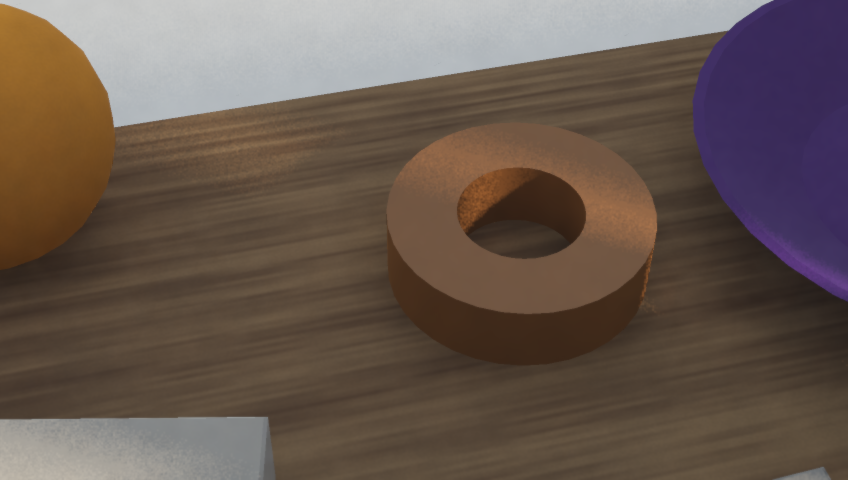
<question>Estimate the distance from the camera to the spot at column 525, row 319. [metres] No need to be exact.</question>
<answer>0.32 meters</answer>
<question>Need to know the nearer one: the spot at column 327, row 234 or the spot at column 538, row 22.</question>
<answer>the spot at column 327, row 234</answer>
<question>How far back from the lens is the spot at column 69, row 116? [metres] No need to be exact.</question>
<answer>0.32 meters</answer>
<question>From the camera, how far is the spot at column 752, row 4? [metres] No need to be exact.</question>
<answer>1.64 meters</answer>
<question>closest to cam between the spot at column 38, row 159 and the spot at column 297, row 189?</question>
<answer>the spot at column 38, row 159</answer>
